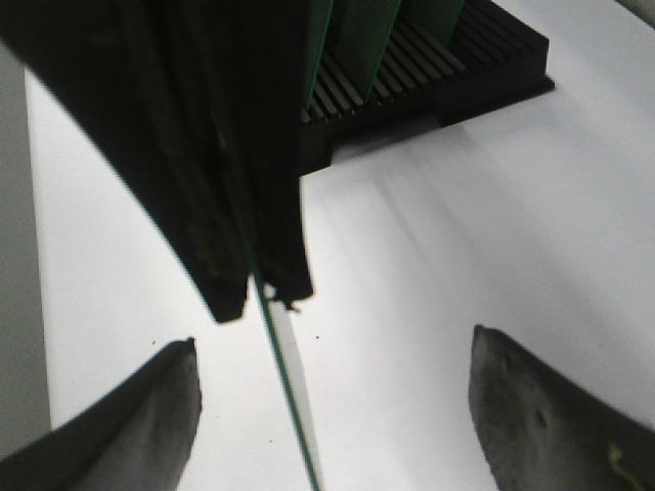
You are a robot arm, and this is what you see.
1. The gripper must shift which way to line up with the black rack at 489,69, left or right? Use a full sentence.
Aligning the TCP with the black rack at 489,69 requires a shift to the right.
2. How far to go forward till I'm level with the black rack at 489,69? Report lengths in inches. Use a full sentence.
The forward offset of the black rack at 489,69 from the gripper's fingertips along the gripper's axis is 10.4 inches.
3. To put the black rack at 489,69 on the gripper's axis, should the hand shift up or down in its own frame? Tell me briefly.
It's up.
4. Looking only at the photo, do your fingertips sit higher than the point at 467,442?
Yes.
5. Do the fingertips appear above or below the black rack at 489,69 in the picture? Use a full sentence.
The fingertips appear below the black rack at 489,69 in the picture.
